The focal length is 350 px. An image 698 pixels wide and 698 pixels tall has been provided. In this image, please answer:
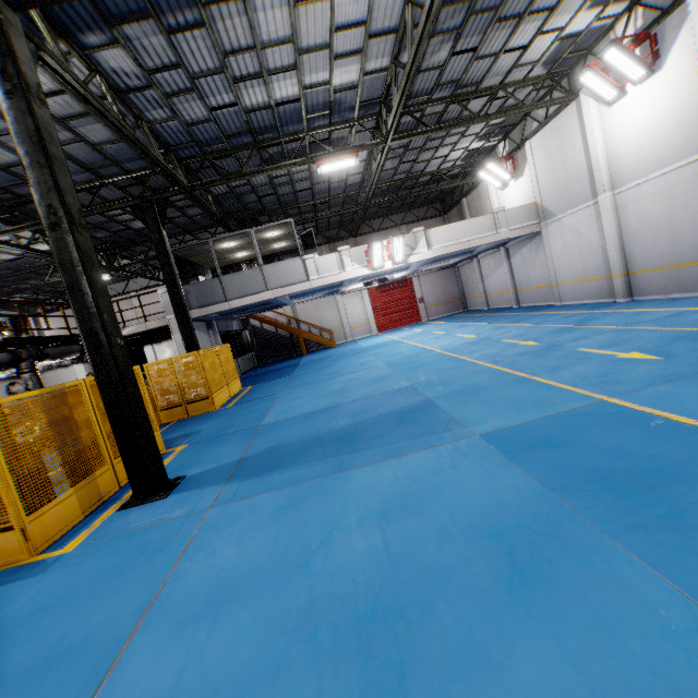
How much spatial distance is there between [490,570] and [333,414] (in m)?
5.64

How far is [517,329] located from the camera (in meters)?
13.3

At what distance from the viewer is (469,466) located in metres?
4.32

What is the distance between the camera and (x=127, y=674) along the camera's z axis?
8.57 feet

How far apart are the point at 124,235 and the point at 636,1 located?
22.5 metres

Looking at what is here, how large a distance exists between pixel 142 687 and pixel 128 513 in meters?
3.71

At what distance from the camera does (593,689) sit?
1807mm

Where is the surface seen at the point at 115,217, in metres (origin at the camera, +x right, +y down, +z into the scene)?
(-10.87, -6.11, 16.22)

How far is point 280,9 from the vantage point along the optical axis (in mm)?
7871

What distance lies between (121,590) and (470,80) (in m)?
16.5

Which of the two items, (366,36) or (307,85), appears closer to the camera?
(366,36)

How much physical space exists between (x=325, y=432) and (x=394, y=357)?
7808 mm

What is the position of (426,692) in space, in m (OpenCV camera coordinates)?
(0.44, 1.96, 1.99)

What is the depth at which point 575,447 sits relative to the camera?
412 cm

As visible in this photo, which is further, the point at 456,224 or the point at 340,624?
the point at 456,224

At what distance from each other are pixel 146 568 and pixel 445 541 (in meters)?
3.31

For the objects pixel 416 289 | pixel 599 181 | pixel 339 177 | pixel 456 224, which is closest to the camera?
pixel 599 181

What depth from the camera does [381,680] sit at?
83.4 inches

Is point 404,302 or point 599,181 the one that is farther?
point 404,302

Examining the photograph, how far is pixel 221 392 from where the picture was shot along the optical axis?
14.0 metres

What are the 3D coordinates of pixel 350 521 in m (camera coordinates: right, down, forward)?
(0.02, 1.88, 3.80)

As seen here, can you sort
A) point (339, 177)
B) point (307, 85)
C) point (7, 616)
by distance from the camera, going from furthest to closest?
point (339, 177)
point (307, 85)
point (7, 616)

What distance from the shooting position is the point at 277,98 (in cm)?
1086
